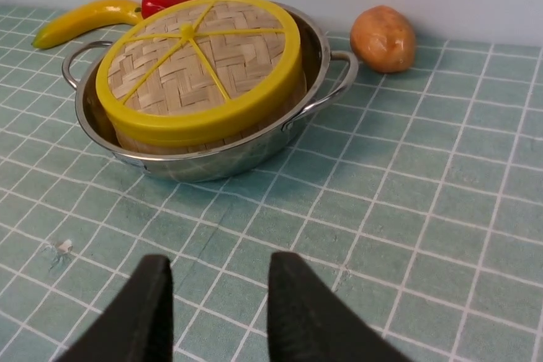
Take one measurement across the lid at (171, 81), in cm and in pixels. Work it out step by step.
Physical size ≈ 21.4 cm
Endpoints: (103, 106), (299, 36)
Size in pixels = √((299 - 103)² + (106 - 36)²) = 208 px
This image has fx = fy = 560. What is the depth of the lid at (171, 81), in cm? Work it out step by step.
Distance = focal length × physical size / size in pixels = 560 × 21.4 / 208 = 57.6 cm
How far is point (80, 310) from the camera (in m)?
0.507
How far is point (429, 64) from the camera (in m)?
0.635
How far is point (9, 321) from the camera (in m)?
0.518
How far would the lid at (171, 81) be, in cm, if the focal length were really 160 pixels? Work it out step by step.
Distance = focal length × physical size / size in pixels = 160 × 21.4 / 208 = 16.5 cm
